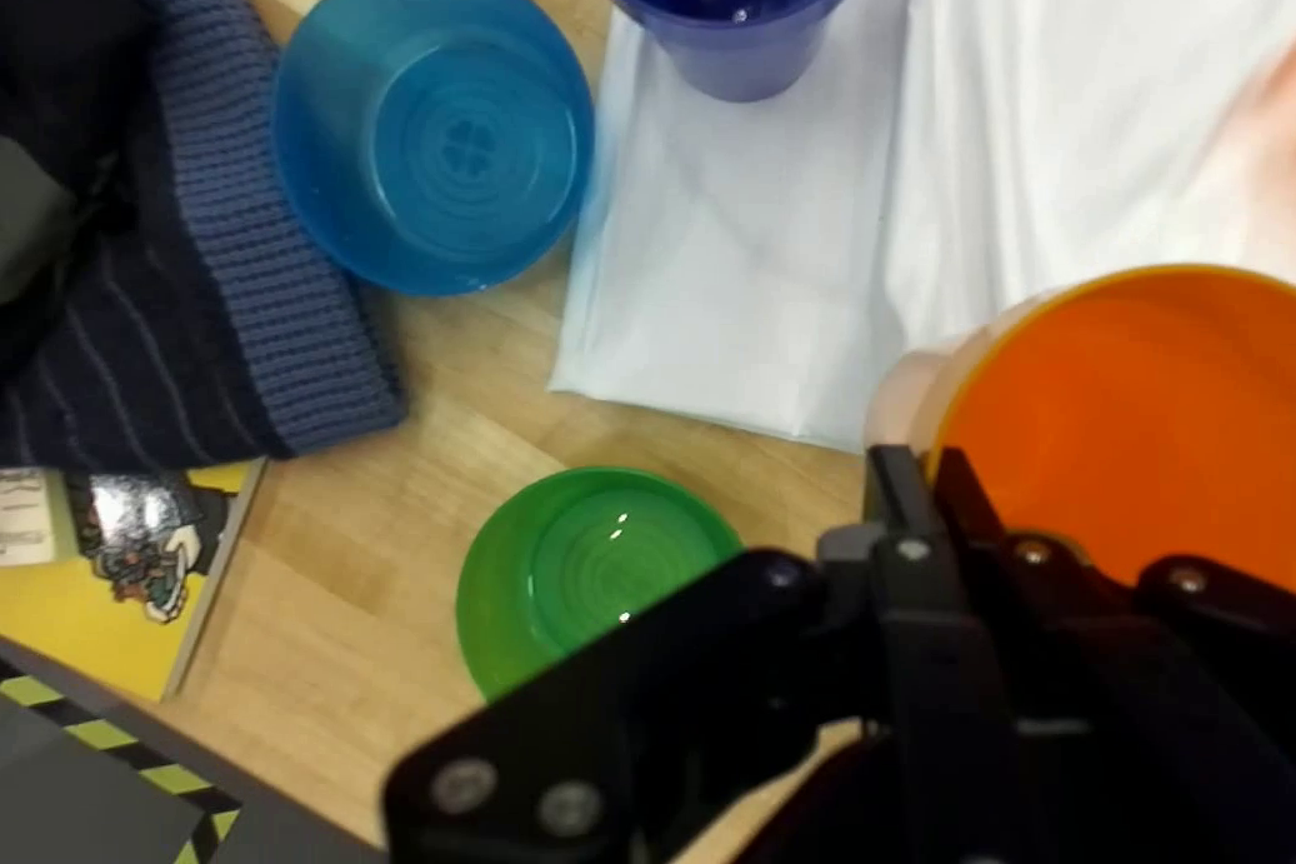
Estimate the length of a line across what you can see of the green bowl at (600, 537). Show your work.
Physical size: about 10.3 cm
Edges: (457, 625), (683, 489)
Size in the image = sqrt((683 - 457)^2 + (625 - 489)^2) = 264 px
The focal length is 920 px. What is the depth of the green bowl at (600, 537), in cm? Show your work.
Depth = focal length * physical size / size in the image = 920 * 10.3 / 264 = 35.9 cm
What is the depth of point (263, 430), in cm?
36.3
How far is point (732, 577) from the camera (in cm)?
11.7
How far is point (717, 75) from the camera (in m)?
0.32
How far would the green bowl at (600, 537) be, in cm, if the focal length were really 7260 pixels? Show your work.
Depth = focal length * physical size / size in the image = 7260 * 10.3 / 264 = 283.2 cm
